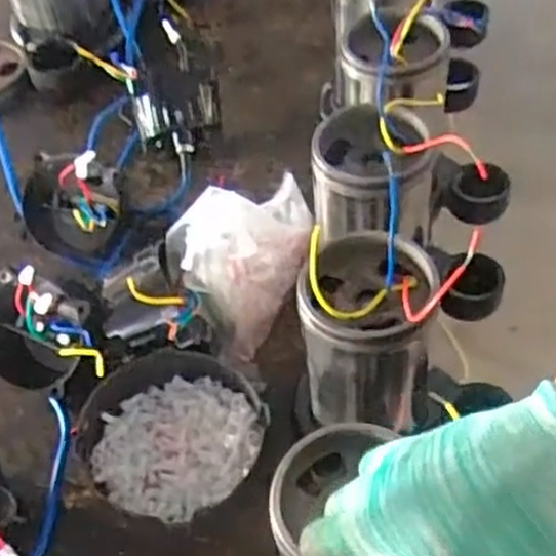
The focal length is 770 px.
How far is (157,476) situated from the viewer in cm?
59.6

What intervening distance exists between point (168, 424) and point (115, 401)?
5.0 cm

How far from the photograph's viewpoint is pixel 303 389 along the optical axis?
59.4 centimetres

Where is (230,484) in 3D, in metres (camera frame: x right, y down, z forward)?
(-0.037, 0.159, 0.579)

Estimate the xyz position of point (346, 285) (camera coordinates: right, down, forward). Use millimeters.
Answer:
(45, 6, 514)

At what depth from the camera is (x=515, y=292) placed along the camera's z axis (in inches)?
71.77

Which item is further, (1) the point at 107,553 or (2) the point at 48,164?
(2) the point at 48,164

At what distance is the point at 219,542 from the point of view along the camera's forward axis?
1.867ft

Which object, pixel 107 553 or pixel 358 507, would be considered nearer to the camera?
pixel 358 507

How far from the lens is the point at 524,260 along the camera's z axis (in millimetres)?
1831

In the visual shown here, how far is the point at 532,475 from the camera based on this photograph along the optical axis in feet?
0.972

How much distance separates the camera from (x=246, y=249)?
0.645 meters

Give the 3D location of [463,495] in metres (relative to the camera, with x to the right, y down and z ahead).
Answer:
(0.073, 0.086, 0.299)

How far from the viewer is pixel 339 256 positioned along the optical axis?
51.8cm

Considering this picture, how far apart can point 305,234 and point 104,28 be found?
0.433 m

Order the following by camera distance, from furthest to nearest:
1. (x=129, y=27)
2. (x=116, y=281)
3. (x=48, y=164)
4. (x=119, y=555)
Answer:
1. (x=129, y=27)
2. (x=48, y=164)
3. (x=116, y=281)
4. (x=119, y=555)

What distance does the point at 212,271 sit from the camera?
69.6 centimetres

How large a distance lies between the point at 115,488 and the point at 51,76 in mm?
534

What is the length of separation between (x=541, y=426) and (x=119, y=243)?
54.9cm

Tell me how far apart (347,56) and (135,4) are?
0.453 m

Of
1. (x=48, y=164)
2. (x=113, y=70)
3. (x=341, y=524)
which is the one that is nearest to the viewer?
(x=341, y=524)

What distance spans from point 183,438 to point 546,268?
1.435 meters

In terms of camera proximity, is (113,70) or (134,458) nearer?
(134,458)
